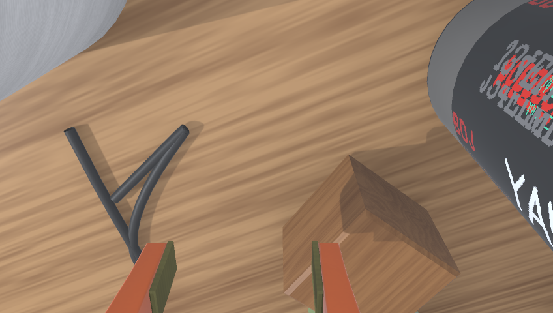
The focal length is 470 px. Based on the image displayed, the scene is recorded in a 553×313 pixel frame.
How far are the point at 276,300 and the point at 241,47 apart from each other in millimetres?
108

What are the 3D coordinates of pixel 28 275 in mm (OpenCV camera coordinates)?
(-103, 49, 193)

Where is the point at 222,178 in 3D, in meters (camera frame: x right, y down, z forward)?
(-0.020, 0.008, 0.173)

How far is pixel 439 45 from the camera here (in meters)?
0.14

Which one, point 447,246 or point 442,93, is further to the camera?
point 447,246

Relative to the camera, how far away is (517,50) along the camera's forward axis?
0.343ft

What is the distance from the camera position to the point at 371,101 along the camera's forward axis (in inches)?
6.28

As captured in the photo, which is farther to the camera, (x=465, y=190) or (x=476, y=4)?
(x=465, y=190)

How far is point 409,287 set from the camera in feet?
0.47

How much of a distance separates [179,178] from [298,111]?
51mm

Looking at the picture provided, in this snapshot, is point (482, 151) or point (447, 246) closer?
point (482, 151)

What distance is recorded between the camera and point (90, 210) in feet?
0.59

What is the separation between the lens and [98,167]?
6.73 inches

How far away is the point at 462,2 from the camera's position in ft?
0.48

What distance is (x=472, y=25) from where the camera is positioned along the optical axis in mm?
130

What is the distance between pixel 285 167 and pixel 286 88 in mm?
30

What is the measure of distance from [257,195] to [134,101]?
5.6 centimetres
